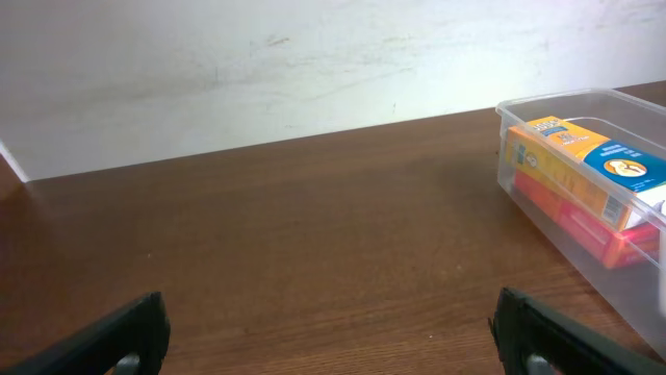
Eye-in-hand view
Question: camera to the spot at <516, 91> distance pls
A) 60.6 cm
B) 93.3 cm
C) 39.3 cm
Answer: A

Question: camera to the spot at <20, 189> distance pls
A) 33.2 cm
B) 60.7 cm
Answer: B

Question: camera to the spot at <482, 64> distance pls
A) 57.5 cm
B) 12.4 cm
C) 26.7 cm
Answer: A

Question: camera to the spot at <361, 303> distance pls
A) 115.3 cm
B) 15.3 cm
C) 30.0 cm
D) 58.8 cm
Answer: C

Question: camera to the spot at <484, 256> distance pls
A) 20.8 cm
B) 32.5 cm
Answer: B

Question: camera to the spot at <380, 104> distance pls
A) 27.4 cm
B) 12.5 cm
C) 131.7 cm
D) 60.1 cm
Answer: D

